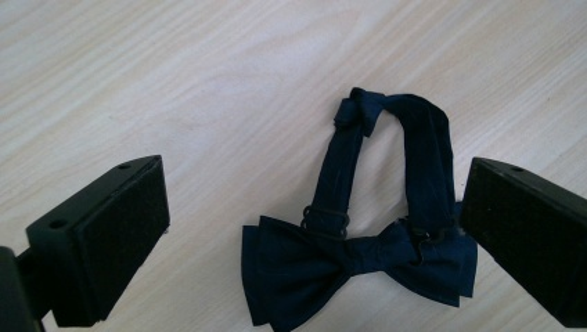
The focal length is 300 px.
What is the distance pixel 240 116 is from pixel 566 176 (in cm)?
18.0

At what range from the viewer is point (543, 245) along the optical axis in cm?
6.7

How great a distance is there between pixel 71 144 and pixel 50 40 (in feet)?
0.20

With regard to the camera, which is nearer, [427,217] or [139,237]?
[139,237]

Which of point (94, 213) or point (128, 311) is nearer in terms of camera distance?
point (94, 213)

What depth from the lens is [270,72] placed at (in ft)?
0.54

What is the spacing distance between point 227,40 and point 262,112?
0.150ft

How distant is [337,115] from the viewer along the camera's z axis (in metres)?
0.16

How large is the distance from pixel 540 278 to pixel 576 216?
0.054ft

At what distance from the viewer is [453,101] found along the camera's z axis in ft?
0.54

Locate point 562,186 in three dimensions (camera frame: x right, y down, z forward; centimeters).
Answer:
(14.6, 1.1, 16.0)

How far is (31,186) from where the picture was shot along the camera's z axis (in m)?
0.16

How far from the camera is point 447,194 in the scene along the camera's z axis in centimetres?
13.7

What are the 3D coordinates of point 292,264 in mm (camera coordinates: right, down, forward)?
(0, 48, 143)

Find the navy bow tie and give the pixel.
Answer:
(360, 255)

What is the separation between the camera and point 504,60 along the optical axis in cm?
16.7

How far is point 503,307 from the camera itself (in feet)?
0.50

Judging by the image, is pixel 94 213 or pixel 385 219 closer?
pixel 94 213
